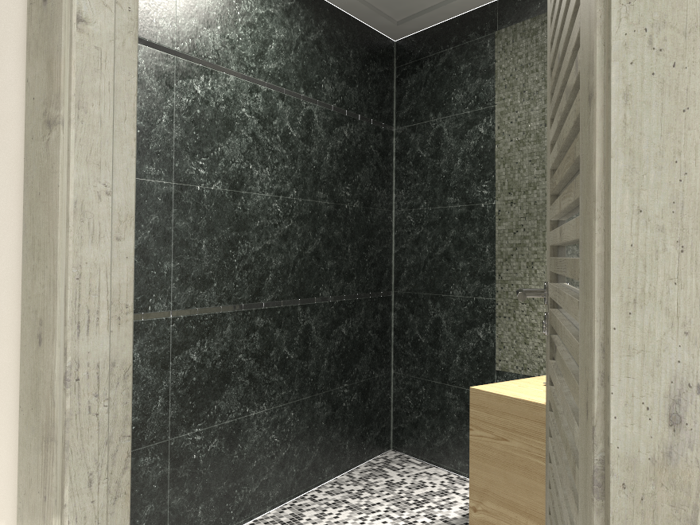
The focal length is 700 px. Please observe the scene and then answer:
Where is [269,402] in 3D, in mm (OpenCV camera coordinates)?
(-402, 715, 3718)

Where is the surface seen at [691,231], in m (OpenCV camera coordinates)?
(0.34, -0.03, 0.66)

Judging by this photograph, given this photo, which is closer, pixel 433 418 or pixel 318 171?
pixel 318 171

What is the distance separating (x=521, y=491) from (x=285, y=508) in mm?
1428

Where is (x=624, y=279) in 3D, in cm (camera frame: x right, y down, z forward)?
(29, 2, 71)

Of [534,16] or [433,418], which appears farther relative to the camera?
[433,418]

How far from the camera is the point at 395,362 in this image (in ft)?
15.6

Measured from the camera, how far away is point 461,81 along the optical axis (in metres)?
4.15

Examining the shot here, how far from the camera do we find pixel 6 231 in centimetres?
168

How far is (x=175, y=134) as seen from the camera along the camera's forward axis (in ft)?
10.4

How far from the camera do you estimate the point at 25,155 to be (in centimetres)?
160

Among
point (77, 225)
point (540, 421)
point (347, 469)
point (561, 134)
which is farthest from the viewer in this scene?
point (347, 469)

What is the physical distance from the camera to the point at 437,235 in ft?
14.3

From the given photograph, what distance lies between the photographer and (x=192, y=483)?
3286mm

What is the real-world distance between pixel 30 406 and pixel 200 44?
2.12 meters

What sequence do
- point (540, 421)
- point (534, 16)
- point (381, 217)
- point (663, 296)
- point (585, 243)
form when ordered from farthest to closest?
point (381, 217) > point (534, 16) > point (540, 421) > point (585, 243) > point (663, 296)

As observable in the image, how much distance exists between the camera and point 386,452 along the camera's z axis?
4.74m

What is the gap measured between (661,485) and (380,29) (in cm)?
423

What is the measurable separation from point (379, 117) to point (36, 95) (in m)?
3.22

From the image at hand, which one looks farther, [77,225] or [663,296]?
[77,225]

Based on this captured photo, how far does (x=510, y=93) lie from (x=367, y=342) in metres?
1.81

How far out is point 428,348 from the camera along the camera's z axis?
14.6 ft

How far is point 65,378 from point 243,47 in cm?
238
